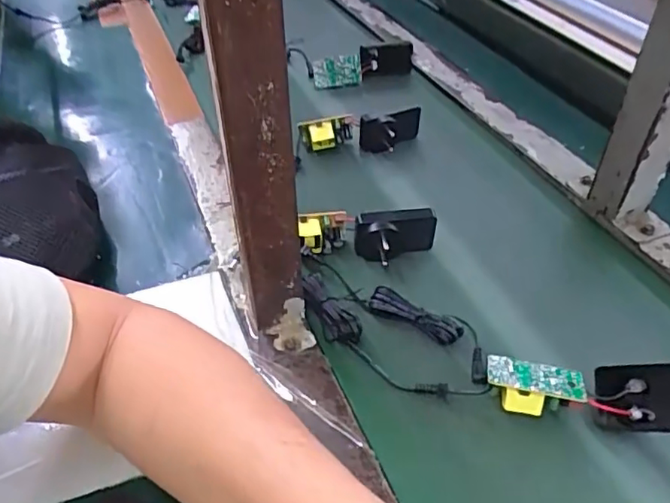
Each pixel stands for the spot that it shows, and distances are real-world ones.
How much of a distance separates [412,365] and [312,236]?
14.8cm

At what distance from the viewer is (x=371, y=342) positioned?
454 mm

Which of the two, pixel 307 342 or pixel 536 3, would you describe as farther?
pixel 536 3

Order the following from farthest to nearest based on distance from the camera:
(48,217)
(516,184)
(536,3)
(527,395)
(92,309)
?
(536,3) > (516,184) > (48,217) > (527,395) > (92,309)

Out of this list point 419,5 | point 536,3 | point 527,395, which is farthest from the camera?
point 419,5

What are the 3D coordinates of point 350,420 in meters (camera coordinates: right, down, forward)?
(0.011, 0.117, 0.400)

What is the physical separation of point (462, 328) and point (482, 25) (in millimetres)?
588

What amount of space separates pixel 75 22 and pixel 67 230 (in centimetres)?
63.2

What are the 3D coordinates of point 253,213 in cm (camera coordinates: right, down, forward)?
(-5.5, -2.5, 38.6)

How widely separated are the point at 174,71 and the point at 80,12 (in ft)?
1.132

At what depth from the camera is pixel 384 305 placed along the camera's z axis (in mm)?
470

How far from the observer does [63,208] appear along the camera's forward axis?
0.515m

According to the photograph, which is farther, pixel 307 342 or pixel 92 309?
pixel 307 342

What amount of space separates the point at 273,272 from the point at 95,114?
1.625 ft

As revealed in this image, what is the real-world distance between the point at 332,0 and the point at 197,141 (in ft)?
1.797

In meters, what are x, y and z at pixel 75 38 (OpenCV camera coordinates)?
(-0.441, -0.361, 0.963)

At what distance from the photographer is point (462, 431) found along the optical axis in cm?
40.2

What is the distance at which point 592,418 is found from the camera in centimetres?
41.1

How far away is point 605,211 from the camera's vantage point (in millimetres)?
555

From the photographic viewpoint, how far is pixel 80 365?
344 mm

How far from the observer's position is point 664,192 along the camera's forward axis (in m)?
0.601

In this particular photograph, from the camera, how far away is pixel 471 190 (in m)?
0.625

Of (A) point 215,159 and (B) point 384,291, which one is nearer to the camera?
(B) point 384,291
